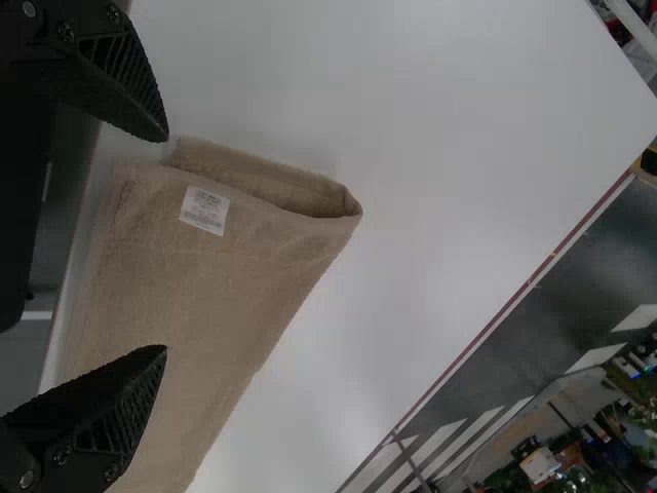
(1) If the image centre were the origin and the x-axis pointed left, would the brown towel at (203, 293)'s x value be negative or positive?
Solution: Positive
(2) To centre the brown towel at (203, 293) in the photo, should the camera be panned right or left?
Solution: Left
